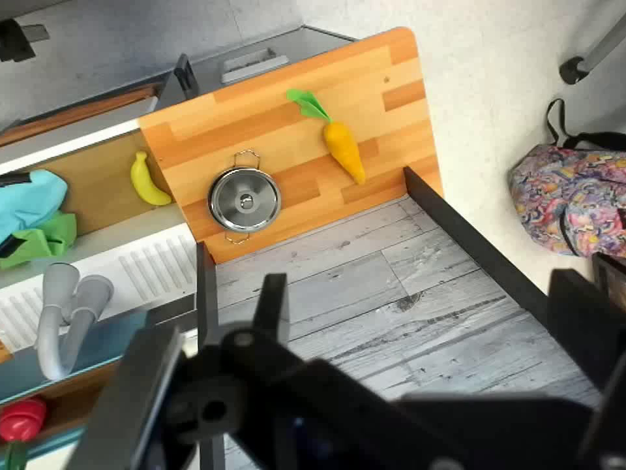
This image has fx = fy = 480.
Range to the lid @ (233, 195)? approx. 66.8 centimeters
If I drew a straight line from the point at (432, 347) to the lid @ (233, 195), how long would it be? approx. 34.4 centimeters
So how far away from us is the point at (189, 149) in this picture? approx. 67.1 centimeters
